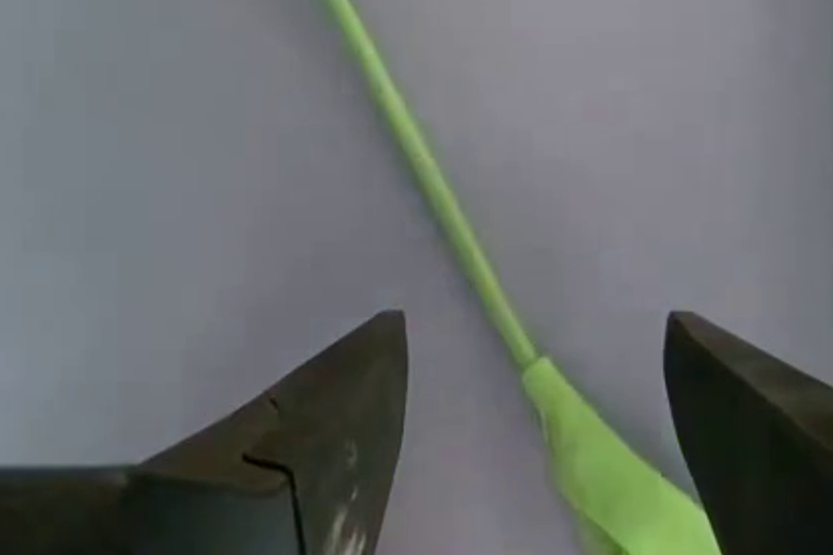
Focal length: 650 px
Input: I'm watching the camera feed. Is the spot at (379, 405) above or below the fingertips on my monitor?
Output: Below
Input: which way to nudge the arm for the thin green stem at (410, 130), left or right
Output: Left
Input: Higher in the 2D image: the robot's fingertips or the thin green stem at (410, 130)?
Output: The thin green stem at (410, 130)
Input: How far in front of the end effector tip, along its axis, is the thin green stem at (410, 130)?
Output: Around 0.030 meters
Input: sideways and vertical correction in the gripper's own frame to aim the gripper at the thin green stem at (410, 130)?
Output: 0.024 meters left, then 0.030 meters up
